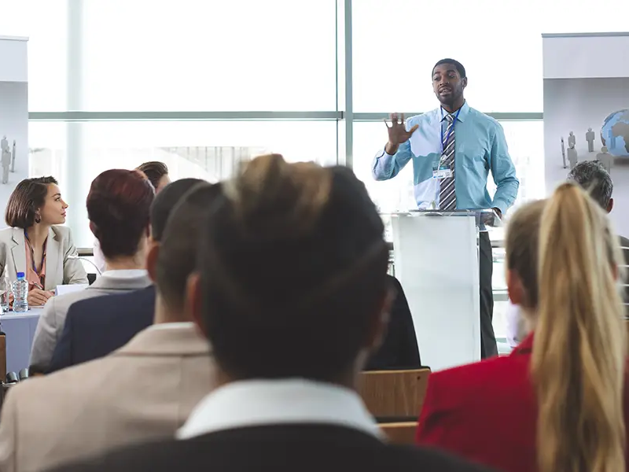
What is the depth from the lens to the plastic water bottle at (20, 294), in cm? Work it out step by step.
Opposite edges: (20, 271), (20, 312)
Actual span parallel to the image plane ≈ 22.1 cm
Span in pixels = 312 - 271 = 41 px
Focal length ≈ 870 px
Depth = focal length * actual span / span in pixels = 870 * 22.1 / 41 = 469.0 cm
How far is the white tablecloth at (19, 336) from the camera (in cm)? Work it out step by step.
Opposite edges: (17, 313), (17, 373)
Actual span parallel to the image plane ≈ 30.9 cm
Span in pixels = 373 - 313 = 60 px
Depth = focal length * actual span / span in pixels = 870 * 30.9 / 60 = 448.1 cm
